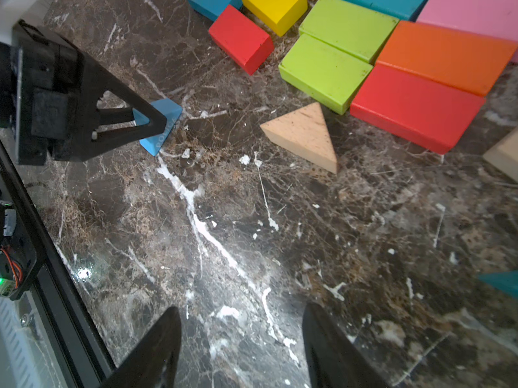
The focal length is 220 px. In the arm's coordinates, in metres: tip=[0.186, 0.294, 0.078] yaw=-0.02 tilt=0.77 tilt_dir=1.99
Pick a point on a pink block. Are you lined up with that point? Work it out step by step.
Pink block: pixel (465, 14)
Going straight down, the gripper lands at: (281, 288)
Gap right in the image ≈ 0.119 m
Gap up in the image ≈ 0.151 m
Image right, in the arm's axes = (cos(yaw), sin(yaw)) = (cos(-0.02), sin(-0.02)) = (1.000, -0.020)
Image up, in the arm's axes = (-sin(yaw), cos(yaw)) = (0.020, 1.000)
Move = gap right × image right + gap up × image up = 0.119 × (1.000, -0.020) + 0.151 × (0.020, 1.000) = (0.122, 0.149) m
New position = tip + move = (0.186, 0.294) + (0.122, 0.149) = (0.308, 0.443) m
Length of the move = √(0.122² + 0.149²) = 0.193 m
Lined up (within 0.02 m)? 0.193 ≥ 0.02, so no
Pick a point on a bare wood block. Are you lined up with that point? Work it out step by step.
Bare wood block: pixel (297, 131)
Going straight down, the gripper lands at: (281, 288)
Gap right in the image ≈ 0.021 m
Gap up in the image ≈ 0.094 m
Image right, in the arm's axes = (cos(yaw), sin(yaw)) = (cos(-0.02), sin(-0.02)) = (1.000, -0.020)
Image up, in the arm's axes = (-sin(yaw), cos(yaw)) = (0.020, 1.000)
Move = gap right × image right + gap up × image up = 0.021 × (1.000, -0.020) + 0.094 × (0.020, 1.000) = (0.023, 0.094) m
New position = tip + move = (0.186, 0.294) + (0.023, 0.094) = (0.209, 0.388) m
Length of the move = √(0.023² + 0.094²) = 0.097 m
Lined up (within 0.02 m)? 0.097 ≥ 0.02, so no
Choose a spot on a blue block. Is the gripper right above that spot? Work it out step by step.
Blue block: pixel (171, 107)
Going straight down, the gripper lands at: (281, 288)
Gap right in the image ≈ -0.106 m
Gap up in the image ≈ 0.157 m
Image right, in the arm's axes = (cos(yaw), sin(yaw)) = (cos(-0.02), sin(-0.02)) = (1.000, -0.020)
Image up, in the arm's axes = (-sin(yaw), cos(yaw)) = (0.020, 1.000)
Move = gap right × image right + gap up × image up = -0.106 × (1.000, -0.020) + 0.157 × (0.020, 1.000) = (-0.103, 0.159) m
New position = tip + move = (0.186, 0.294) + (-0.103, 0.159) = (0.083, 0.453) m
Length of the move = √((-0.103)² + 0.159²) = 0.189 m
Lined up (within 0.02 m)? 0.189 ≥ 0.02, so no
